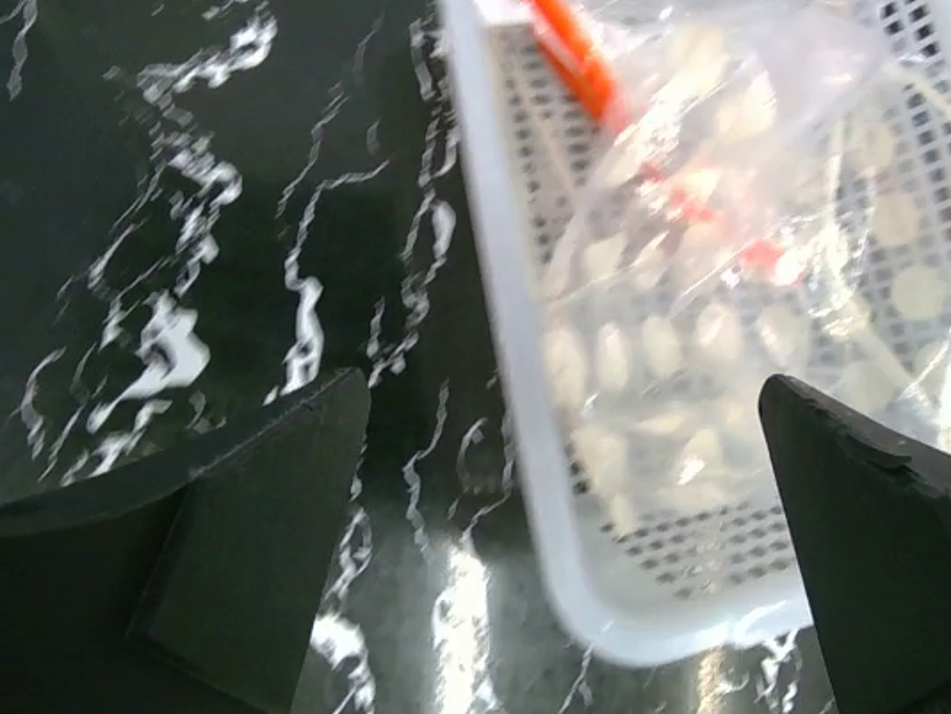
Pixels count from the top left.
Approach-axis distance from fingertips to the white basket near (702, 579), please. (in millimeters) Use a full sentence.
In the pointing direction, the distance still to close between the jaws and the white basket near (702, 579) is 6 mm.
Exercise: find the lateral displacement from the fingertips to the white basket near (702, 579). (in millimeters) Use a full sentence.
To line the gripper up with the white basket near (702, 579), it needs to move 50 mm to the right.
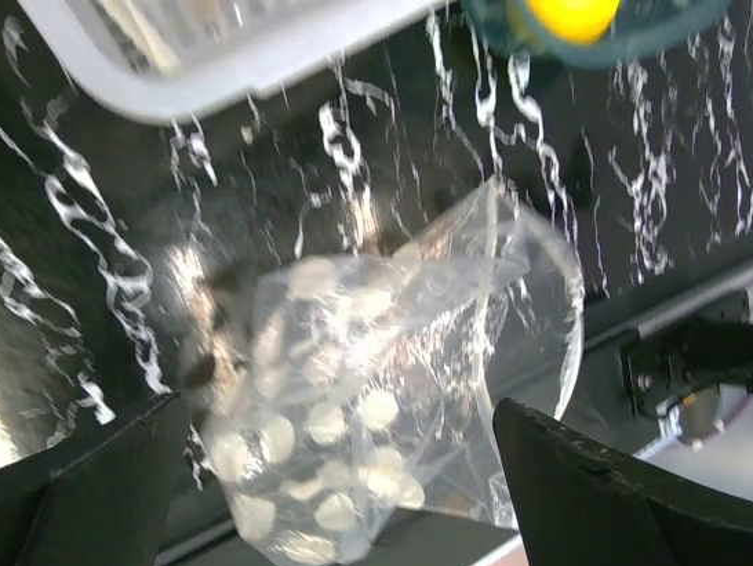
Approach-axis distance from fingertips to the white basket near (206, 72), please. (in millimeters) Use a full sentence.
In the pointing direction, the distance still to close between the jaws and the white basket near (206, 72) is 137 mm.
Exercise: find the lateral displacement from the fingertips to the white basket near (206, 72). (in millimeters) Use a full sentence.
To line the gripper up with the white basket near (206, 72), it needs to move 56 mm to the left.
